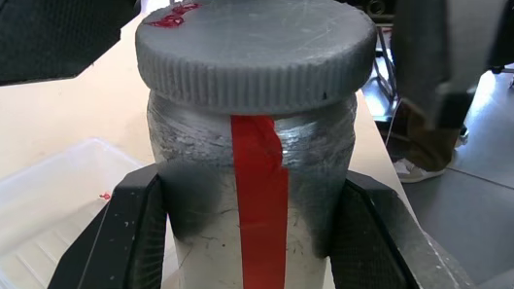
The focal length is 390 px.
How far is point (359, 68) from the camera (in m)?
0.066
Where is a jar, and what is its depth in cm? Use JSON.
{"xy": [252, 248], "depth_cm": 7.8}
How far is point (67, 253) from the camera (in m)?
0.067
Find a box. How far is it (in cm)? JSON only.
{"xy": [23, 228], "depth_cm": 26.9}
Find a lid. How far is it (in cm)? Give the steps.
Location: (254, 51)
Opposite edges: (138, 54), (373, 54)
Apparent span = 373 - 138 = 235 px
Physical span ≈ 4.3 cm
Depth = focal length × physical span / apparent span = 390 × 4.3 / 235 = 7.1 cm
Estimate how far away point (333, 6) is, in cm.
8.4
